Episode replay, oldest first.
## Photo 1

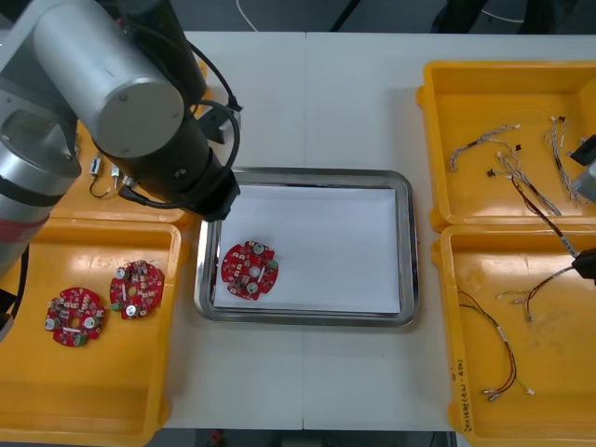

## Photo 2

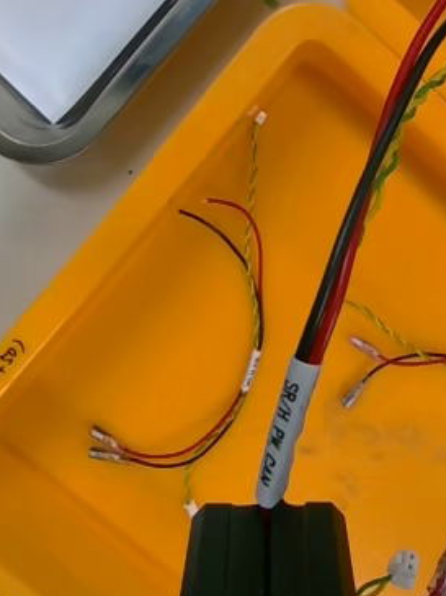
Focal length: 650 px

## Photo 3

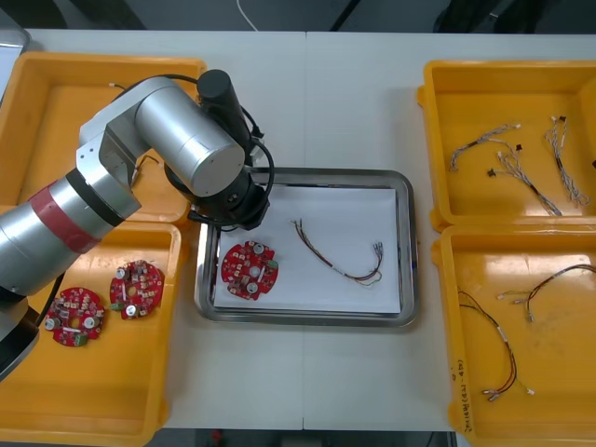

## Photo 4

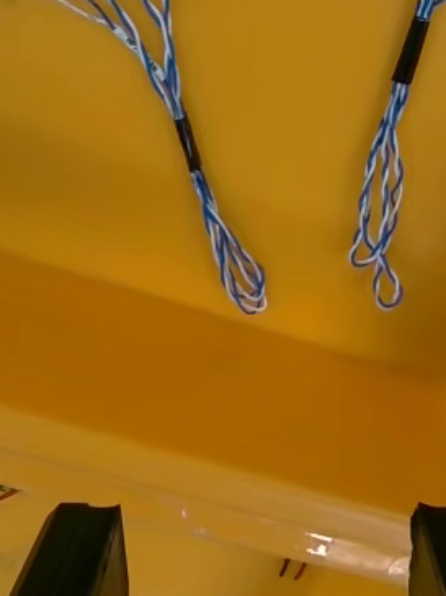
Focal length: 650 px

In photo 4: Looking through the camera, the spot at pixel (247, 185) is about 21.3 centimetres away.
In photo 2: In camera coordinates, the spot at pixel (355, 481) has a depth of 36.7 centimetres.
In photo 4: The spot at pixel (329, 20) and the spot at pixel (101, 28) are 6.9 centimetres apart.
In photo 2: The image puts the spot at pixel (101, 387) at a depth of 36.6 centimetres.
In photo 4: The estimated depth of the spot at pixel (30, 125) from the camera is 20.8 centimetres.
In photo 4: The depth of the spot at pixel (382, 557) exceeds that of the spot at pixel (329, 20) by 2.9 centimetres.
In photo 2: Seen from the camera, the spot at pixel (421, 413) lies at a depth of 35.1 centimetres.
